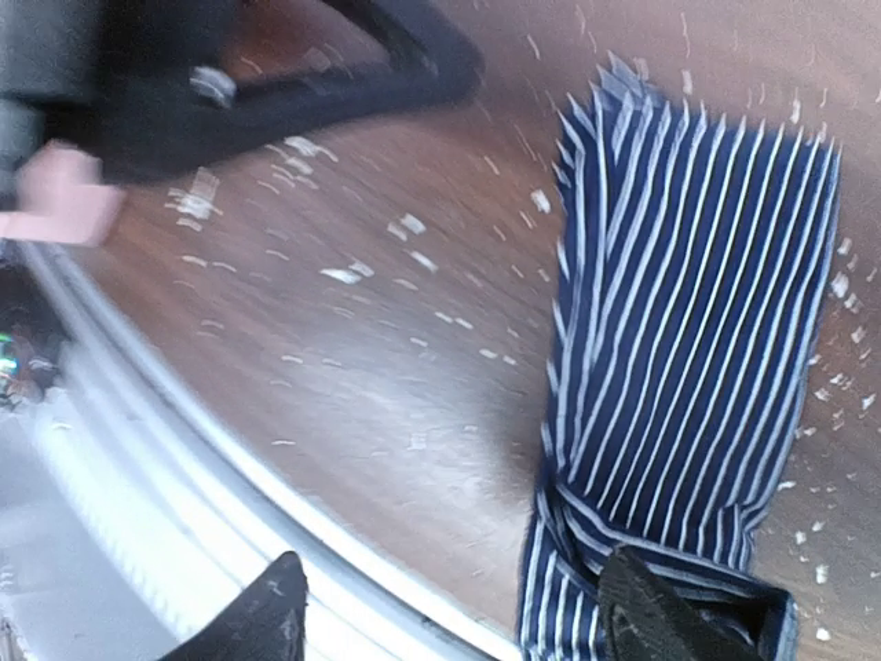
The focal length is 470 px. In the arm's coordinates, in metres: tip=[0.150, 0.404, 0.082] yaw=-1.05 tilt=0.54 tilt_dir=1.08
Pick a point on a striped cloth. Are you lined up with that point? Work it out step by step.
Striped cloth: pixel (695, 251)
Spot straight below the gripper: (516, 482)
Gap right in the image ≈ 0.068 m
Gap up in the image ≈ 0.082 m
Image right, in the arm's axes = (cos(yaw), sin(yaw)) = (cos(-1.05), sin(-1.05)) = (0.498, -0.867)
Image up, in the arm's axes = (-sin(yaw), cos(yaw)) = (0.867, 0.498)
Move = gap right · image right + gap up · image up = 0.068 · (0.498, -0.867) + 0.082 · (0.867, 0.498) = (0.105, -0.018) m
Goal = tip + move = (0.150, 0.404) + (0.105, -0.018) = (0.255, 0.386) m
Distance to move = √(0.105² + (-0.018)²) = 0.107 m
Lined up (within 0.02 m)? 0.107 ≥ 0.02, so no
